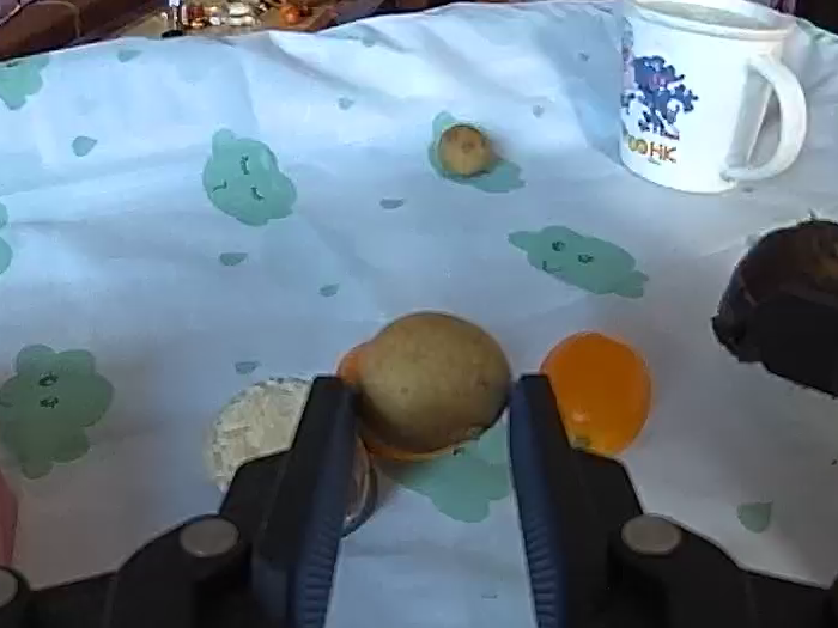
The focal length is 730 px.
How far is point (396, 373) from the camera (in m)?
0.119
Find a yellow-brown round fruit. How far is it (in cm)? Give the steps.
Pixel: (435, 379)
Edge pixels: (359, 387), (509, 381)
Span in pixels = √((509 − 359)² + (387 − 381)²) = 150 px
Physical span ≈ 2.5 cm
Depth = focal length × physical span / span in pixels = 730 × 2.5 / 150 = 12.2 cm
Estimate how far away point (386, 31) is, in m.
0.434
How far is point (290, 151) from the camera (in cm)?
38.1
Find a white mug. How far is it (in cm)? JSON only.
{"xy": [706, 72], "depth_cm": 34.2}
